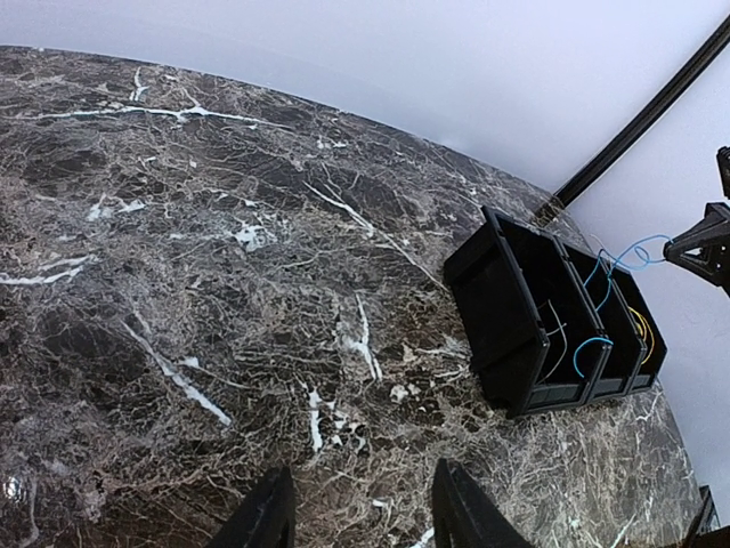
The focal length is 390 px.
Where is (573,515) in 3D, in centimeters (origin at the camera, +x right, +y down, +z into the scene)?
(20.3, 22.2, 27.8)

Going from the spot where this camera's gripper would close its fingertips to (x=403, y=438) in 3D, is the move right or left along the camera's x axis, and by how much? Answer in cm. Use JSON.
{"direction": "right", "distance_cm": 3.0}

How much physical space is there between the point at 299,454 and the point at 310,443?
0.036 ft

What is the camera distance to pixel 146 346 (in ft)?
0.66

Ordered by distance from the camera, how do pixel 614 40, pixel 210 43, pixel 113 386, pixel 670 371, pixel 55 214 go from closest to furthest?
pixel 113 386, pixel 55 214, pixel 210 43, pixel 614 40, pixel 670 371

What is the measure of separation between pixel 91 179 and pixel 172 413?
18.3 centimetres

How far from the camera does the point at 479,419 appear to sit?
0.29 meters

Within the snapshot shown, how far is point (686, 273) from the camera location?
580 mm

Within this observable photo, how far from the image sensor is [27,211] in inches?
7.81

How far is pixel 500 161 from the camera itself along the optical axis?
69.7cm

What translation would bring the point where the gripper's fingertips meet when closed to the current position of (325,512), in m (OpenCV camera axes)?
(-0.019, 0.081, 0.104)

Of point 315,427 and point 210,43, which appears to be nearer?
point 315,427

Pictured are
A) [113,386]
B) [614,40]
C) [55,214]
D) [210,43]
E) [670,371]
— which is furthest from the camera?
[670,371]

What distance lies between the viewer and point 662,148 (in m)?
0.63

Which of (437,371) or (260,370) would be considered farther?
(437,371)

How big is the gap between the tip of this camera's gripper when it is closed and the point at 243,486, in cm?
12.6

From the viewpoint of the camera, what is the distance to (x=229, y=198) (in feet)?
0.98

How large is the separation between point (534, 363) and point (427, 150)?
1.221 ft

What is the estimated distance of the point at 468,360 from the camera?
12.89 inches

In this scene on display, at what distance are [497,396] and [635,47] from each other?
0.68 metres

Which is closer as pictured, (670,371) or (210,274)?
(210,274)

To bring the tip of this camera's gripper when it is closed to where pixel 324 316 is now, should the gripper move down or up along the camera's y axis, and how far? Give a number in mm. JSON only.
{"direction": "up", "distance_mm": 25}

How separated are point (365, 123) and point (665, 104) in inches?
26.67

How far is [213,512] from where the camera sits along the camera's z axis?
0.550 feet

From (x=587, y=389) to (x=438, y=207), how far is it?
0.27m

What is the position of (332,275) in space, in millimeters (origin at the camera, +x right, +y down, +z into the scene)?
(-18, 0, 307)

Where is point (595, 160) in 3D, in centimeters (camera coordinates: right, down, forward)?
(54.6, -26.2, 74.8)
